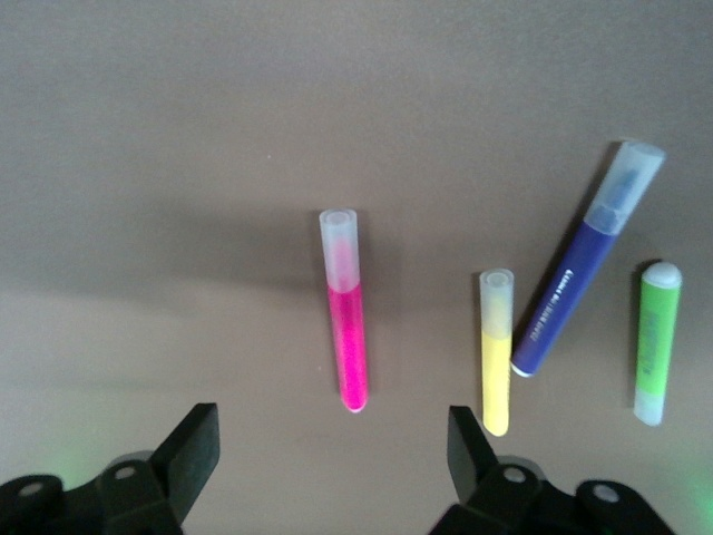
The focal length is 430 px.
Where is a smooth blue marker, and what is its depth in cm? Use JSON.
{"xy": [637, 162], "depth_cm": 16.5}
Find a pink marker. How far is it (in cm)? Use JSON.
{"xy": [338, 223], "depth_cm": 18.1}
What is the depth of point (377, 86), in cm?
15.2
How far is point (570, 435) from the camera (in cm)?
29.9
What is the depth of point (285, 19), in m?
0.138
